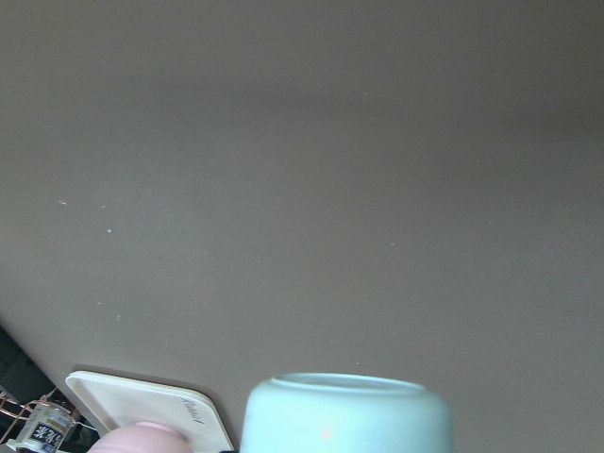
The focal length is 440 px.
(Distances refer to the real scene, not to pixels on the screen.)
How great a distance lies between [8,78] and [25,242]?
0.173 meters

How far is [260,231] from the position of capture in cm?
31.6

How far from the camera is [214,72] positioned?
232 millimetres

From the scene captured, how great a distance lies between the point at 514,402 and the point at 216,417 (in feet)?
1.216

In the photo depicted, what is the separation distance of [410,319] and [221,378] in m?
0.259

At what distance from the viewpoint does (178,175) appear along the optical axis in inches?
11.44

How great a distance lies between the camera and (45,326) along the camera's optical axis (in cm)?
49.7

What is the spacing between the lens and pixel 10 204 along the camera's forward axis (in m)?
0.347

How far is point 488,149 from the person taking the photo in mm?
235

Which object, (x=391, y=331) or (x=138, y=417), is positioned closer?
(x=391, y=331)

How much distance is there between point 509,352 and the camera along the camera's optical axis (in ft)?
1.206

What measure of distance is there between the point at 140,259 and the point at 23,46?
0.180 meters

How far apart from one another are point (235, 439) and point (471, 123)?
60.1 cm

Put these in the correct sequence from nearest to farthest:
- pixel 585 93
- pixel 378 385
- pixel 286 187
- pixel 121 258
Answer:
pixel 378 385 < pixel 585 93 < pixel 286 187 < pixel 121 258

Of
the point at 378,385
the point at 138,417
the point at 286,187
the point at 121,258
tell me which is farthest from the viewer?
the point at 138,417

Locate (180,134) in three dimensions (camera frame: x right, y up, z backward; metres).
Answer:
(-0.074, 0.057, -0.266)

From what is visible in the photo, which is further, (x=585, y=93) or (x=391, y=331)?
(x=391, y=331)

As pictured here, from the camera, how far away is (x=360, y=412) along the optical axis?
0.101 m

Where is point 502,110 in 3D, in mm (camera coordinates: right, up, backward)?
(99, 59, -218)

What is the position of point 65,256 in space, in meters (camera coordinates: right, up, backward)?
(-0.209, -0.024, -0.387)

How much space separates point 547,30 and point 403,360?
30.1 cm

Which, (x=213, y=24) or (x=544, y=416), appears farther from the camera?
(x=544, y=416)

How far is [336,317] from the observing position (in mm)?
377
